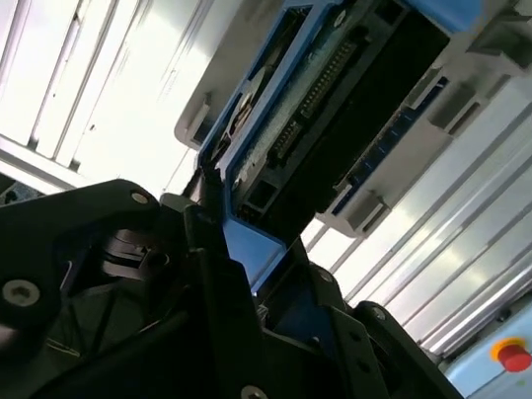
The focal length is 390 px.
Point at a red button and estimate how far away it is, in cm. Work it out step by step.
Position in the image: (516, 359)
Endpoints: (505, 368), (524, 348)
Span in pixels = √((524 − 505)² + (368 − 348)²) = 28 px
Real span ≈ 2.9 cm
Depth = focal length × real span ÷ span in pixels = 390 × 2.9 ÷ 28 = 40.4 cm
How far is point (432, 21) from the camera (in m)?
0.092
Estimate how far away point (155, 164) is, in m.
0.363
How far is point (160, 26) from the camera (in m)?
0.305
